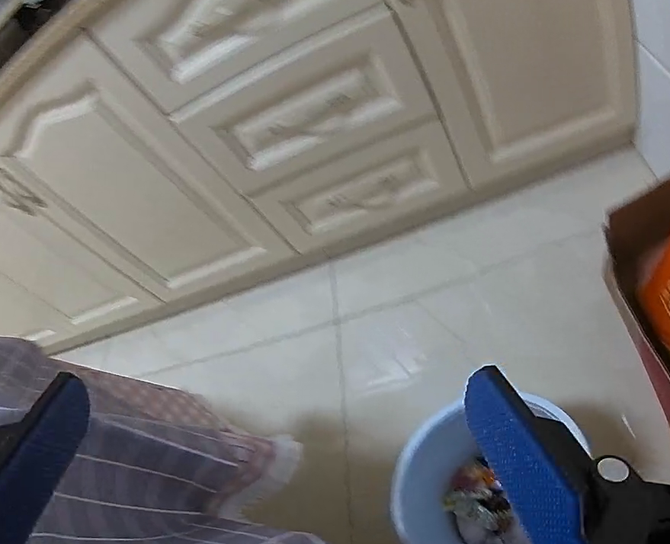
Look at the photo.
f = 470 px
depth of the surface at (499,210)	99.6 cm.
camera range to the surface at (215,313)	121.8 cm.
the surface at (102,391) depth	51.6 cm.
the surface at (453,39) camera depth	66.3 cm.
